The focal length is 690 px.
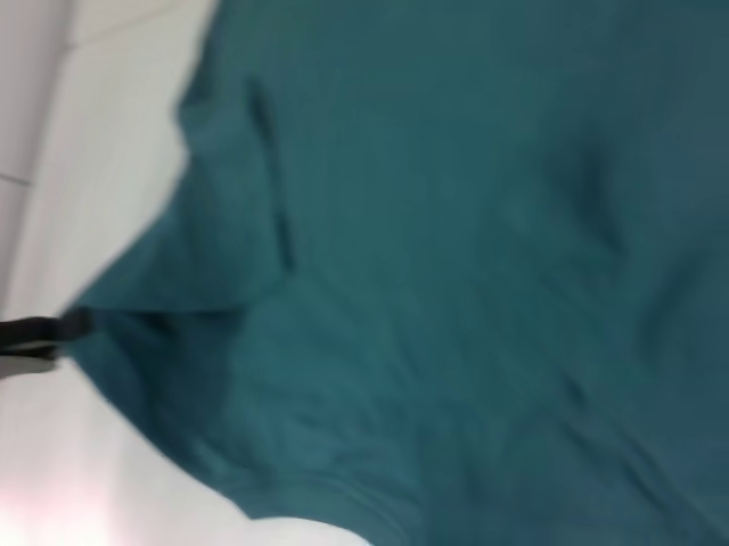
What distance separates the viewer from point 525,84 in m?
0.362

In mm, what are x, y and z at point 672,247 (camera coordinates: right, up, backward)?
(128, 12, -294)

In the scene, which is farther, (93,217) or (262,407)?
(93,217)

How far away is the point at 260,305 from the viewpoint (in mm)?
483

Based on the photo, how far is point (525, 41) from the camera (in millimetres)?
367

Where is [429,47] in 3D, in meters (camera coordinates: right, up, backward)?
(0.035, 0.137, -0.415)

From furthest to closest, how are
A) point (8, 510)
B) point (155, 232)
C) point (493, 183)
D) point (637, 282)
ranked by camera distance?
point (8, 510) → point (155, 232) → point (493, 183) → point (637, 282)

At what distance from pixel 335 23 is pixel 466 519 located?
0.335 metres

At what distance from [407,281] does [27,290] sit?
0.554 meters

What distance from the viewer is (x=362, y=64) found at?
0.453 metres

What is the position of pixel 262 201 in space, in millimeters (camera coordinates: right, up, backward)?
(-79, 54, -499)

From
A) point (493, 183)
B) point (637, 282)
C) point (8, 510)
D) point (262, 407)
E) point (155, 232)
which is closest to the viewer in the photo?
point (637, 282)

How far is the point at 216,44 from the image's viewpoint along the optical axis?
1.897ft

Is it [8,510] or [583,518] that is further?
[8,510]

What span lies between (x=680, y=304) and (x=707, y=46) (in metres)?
0.113

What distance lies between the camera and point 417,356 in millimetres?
380

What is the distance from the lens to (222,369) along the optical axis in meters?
0.497

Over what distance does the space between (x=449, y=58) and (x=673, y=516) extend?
0.267 meters

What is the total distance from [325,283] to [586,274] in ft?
0.584

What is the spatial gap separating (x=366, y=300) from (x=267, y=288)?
0.095 metres

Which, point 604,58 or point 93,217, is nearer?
point 604,58

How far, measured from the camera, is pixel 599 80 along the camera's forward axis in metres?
0.333

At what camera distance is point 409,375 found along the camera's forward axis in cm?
38.0
